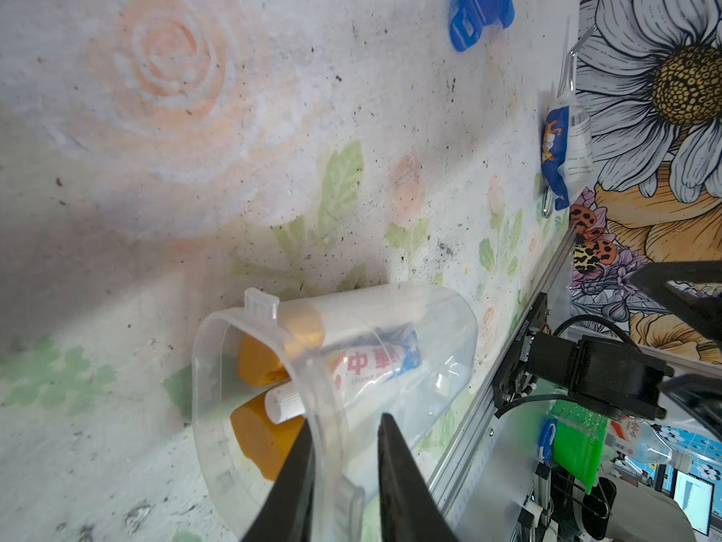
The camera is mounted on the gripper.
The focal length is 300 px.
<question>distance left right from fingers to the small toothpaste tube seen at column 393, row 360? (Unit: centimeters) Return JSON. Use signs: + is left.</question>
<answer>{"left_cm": -1.8}</answer>
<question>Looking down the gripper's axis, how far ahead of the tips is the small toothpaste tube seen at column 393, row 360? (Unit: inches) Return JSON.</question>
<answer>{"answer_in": 1.5}</answer>
